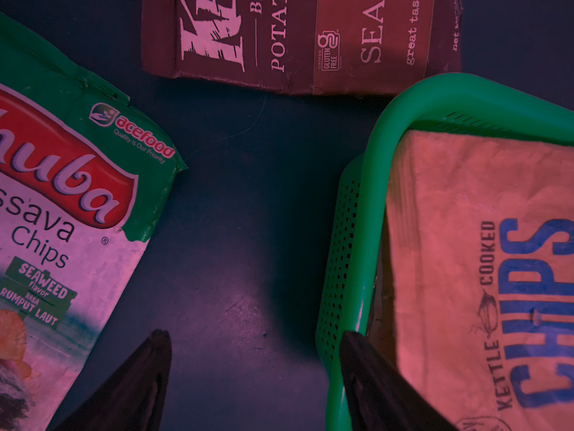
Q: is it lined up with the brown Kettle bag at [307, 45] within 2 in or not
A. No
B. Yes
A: A
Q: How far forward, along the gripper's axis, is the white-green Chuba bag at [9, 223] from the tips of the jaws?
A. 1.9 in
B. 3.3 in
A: B
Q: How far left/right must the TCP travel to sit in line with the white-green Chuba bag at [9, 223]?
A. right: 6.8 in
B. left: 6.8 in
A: B
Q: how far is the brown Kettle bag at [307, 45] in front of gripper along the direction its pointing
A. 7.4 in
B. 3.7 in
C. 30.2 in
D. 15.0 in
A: A
